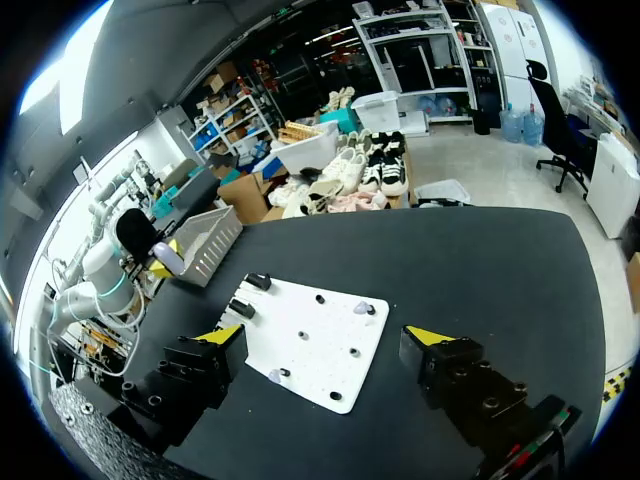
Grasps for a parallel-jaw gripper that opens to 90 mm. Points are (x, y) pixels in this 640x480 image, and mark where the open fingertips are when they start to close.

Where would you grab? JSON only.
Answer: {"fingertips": [[356, 300], [377, 327]]}

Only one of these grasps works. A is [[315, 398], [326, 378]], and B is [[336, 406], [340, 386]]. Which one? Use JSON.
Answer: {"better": "B", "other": "misses"}

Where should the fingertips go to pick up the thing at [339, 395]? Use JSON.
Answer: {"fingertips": [[335, 383], [338, 408]]}

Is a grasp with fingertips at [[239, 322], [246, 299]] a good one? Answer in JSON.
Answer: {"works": true}

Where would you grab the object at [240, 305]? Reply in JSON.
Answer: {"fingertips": [[240, 321], [251, 301]]}

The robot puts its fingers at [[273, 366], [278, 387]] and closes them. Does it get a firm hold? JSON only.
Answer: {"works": true}

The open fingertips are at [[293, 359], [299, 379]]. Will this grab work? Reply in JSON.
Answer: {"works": false, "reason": "misses"}

